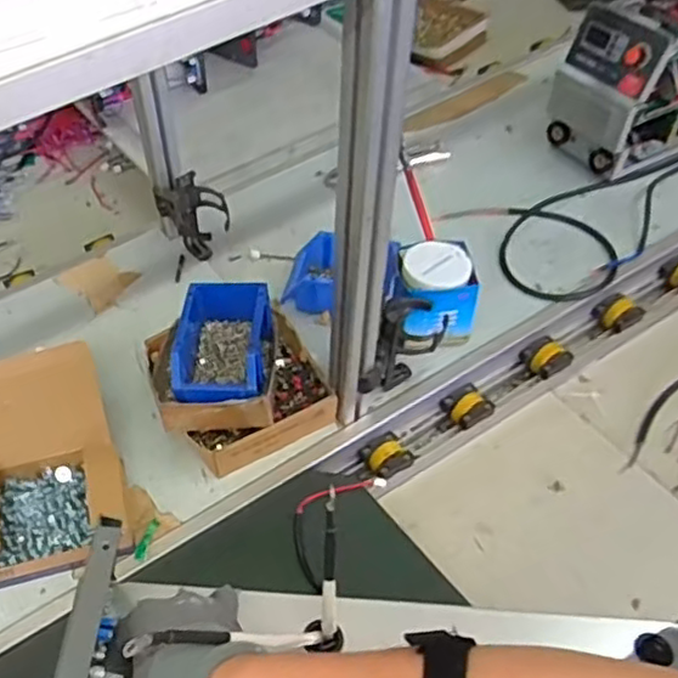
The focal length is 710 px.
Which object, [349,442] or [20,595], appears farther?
[349,442]

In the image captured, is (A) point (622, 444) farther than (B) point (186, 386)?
Yes

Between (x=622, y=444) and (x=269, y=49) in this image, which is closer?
(x=622, y=444)

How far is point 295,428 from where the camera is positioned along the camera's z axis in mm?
892

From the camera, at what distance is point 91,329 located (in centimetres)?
102.3

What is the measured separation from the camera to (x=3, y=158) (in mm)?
1455

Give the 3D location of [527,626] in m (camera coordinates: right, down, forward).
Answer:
(0.136, 0.211, 0.518)

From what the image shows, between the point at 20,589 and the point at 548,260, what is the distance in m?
0.891

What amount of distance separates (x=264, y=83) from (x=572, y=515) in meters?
1.039

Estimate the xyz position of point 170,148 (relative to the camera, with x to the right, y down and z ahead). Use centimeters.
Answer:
(-25.1, -27.4, 106.7)

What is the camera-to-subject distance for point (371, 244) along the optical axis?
2.334 ft

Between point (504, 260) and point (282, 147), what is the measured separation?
465 mm

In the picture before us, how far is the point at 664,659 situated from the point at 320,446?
1.575ft

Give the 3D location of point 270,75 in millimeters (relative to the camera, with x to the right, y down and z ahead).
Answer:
(-148, -525, 1524)

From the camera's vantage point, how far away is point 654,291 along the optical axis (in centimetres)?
123.1

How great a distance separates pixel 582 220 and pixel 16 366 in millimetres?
894

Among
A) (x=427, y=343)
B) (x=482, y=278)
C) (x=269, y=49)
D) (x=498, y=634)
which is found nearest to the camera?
(x=498, y=634)

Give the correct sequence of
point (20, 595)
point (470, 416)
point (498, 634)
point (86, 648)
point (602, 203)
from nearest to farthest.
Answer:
point (86, 648)
point (498, 634)
point (20, 595)
point (470, 416)
point (602, 203)

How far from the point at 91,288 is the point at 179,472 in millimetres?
372

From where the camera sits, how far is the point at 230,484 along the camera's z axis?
0.852 meters

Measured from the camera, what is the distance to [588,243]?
121.0 cm

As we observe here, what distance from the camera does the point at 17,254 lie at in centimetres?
127.3

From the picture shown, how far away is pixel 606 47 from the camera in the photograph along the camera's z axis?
121.8 centimetres
